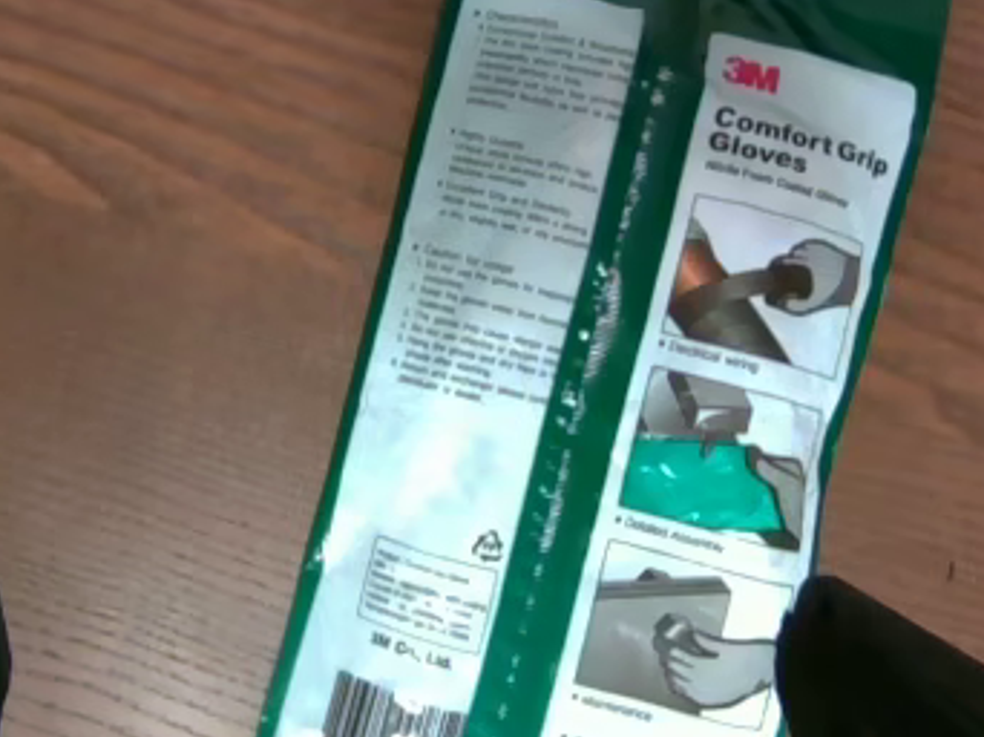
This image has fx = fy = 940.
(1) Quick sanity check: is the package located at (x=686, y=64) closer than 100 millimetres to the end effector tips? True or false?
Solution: false
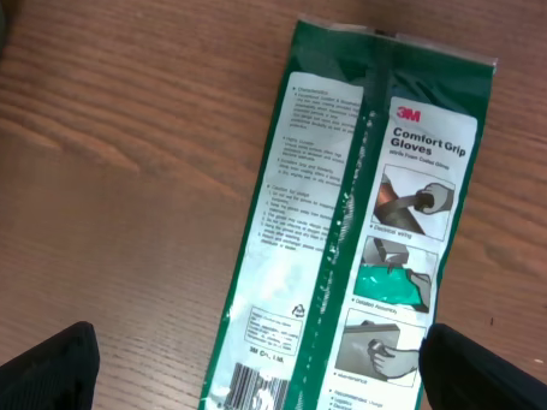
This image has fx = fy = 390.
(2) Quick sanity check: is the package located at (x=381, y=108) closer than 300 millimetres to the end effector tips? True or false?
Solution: true
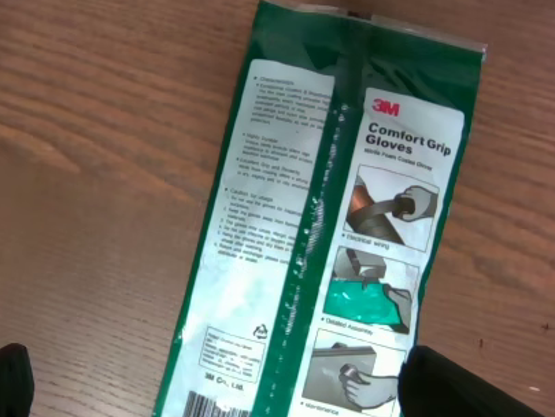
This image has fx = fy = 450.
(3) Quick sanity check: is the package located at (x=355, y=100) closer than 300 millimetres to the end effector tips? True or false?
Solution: true
